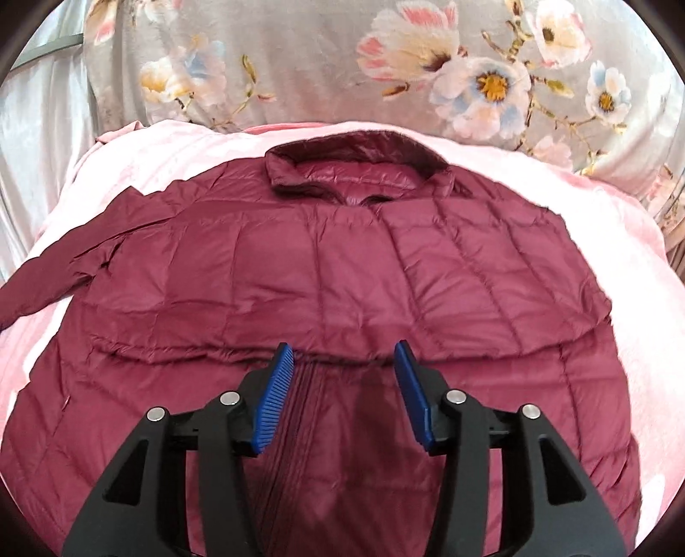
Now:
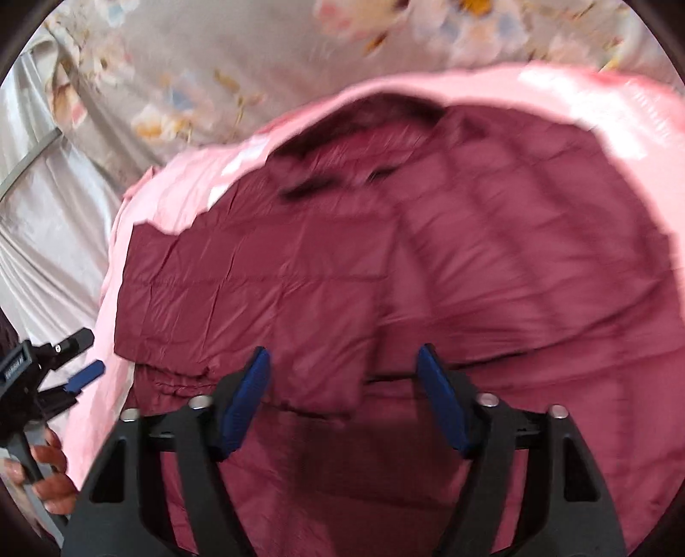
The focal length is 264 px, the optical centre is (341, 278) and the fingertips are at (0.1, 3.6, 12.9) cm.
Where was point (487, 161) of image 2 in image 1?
[472, 215]
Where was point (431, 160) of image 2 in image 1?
[424, 201]
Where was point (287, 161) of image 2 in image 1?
[286, 162]
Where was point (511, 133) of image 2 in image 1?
[494, 200]
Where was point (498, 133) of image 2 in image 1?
[483, 198]
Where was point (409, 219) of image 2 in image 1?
[403, 242]
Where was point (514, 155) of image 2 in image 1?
[494, 217]
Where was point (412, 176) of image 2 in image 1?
[407, 209]
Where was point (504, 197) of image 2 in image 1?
[483, 245]
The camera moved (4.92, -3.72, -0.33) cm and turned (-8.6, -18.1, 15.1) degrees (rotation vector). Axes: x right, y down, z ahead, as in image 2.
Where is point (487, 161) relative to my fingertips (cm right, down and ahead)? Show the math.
In image 1: (472, 215)
Lens distortion: too large to triangulate
Estimated depth ≈ 16.4 cm
Right of the camera ≈ 11.1 cm
Down from the camera ≈ -8.9 cm
Offset = (right, down, depth) - fingertips = (11.1, -8.9, 16.4) - (0.1, 3.6, 12.9) = (11.0, -12.5, 3.5) cm
Between the fingers? no
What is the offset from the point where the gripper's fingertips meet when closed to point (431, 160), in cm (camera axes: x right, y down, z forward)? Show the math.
In image 1: (424, 201)
Lens distortion: significant, but it mostly cancels in the depth
Corrected for the turn = (424, 201) rotated by (8.6, 18.1, -15.1) degrees = (502, 102)
Shift in x = 502 - 431 = 71 px
Pixels from centre = 502 - 341 = 161 px
Depth = (focal length · move right - pixels from centre · move ahead) / shift = (264 · 4.92 - 161 · (-0.33)) / 71 = (1298.88 - (-53.13)) / 71 = 1352.01 / 71 = 19.0 cm
Right of the camera ≈ 7.3 cm
Down from the camera ≈ -9.6 cm
Offset = (right, down, depth) - fingertips = (7.3, -9.6, 19.0) - (0.1, 3.6, 12.9) = (7.2, -13.2, 6.1) cm
Between the fingers? no
